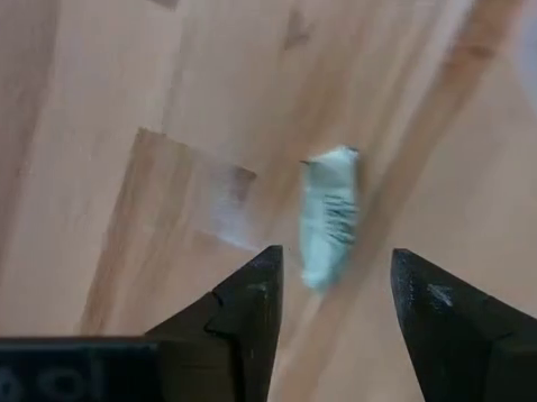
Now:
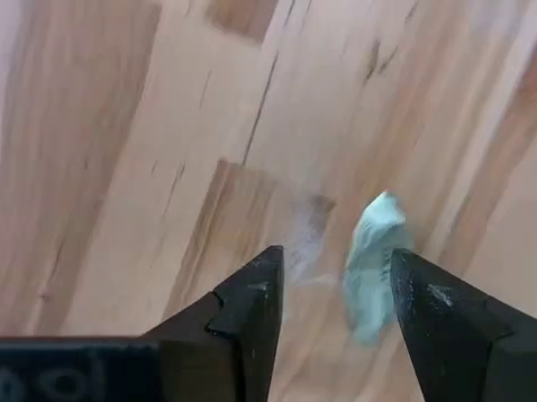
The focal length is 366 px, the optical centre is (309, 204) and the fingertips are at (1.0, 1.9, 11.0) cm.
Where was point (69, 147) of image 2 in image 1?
out of view
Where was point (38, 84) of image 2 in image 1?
out of view
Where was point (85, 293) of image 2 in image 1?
[17, 255]
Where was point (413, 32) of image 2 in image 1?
[335, 3]
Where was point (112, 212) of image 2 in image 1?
[34, 181]
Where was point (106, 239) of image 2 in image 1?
[31, 205]
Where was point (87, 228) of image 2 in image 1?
[11, 194]
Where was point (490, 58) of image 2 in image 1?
[416, 31]
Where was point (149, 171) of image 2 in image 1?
[68, 139]
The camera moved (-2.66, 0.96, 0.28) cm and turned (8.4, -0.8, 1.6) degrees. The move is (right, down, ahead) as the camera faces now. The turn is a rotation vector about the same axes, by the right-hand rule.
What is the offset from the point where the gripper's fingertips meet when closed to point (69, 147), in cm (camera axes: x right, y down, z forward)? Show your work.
Match in image 1: out of view, so can't triangulate
Depth by eye: about 12.2 cm
Right of the camera = (x - centre x) * depth / focal length = (69 - 309) * 12.2 / 366 = -8.0 cm
Down from the camera = (y - centre y) * depth / focal length = (147 - 204) * 12.2 / 366 = -1.9 cm
Offset = (right, down, depth) - fingertips = (-8.0, -1.9, 12.2) - (1.0, 1.9, 11.0) = (-9.0, -3.8, 1.2) cm
Is that point where the fingertips would close? no
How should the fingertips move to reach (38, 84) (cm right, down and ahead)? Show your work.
Match in image 1: out of view, so can't triangulate
Depth by eye: about 11.8 cm
Right of the camera: about -8.9 cm
Down from the camera: about -3.9 cm
Offset = (right, down, depth) - fingertips = (-8.9, -3.9, 11.8) - (1.0, 1.9, 11.0) = (-9.9, -5.8, 0.8) cm
Is that point where the fingertips would close? no
